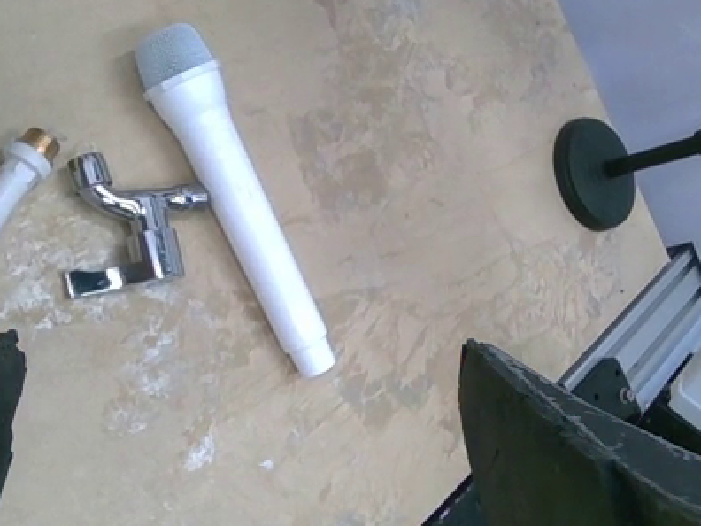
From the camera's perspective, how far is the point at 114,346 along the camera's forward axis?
0.428 metres

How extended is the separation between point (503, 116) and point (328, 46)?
0.645 ft

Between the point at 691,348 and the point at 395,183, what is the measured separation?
407 millimetres

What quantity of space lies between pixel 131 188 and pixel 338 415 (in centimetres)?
20.6

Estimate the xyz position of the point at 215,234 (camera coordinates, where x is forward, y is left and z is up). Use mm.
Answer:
(481, 87, 18)

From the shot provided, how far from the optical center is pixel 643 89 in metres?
0.791

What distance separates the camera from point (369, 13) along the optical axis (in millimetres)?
601

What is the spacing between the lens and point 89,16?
44.7cm

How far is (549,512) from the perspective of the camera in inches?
4.09

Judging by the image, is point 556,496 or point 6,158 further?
point 6,158

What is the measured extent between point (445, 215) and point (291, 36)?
18.7 centimetres

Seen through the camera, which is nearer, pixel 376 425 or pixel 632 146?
pixel 376 425

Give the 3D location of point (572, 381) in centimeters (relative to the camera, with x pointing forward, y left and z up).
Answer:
(68.2, -19.0, -10.2)

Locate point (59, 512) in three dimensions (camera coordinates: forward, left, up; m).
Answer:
(0.396, 0.155, -0.132)

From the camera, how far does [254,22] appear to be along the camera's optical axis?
0.526 meters

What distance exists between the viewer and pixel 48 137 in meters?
0.398

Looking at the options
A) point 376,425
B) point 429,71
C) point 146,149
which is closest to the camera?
point 146,149

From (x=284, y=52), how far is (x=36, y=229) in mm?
225

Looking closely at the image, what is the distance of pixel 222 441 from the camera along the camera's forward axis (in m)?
0.462

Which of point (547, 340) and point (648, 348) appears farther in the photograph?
point (648, 348)

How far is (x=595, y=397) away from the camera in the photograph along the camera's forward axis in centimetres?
68.0

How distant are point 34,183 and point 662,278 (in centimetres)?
63.5

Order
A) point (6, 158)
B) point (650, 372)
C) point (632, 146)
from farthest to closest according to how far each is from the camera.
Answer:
point (632, 146) > point (650, 372) > point (6, 158)
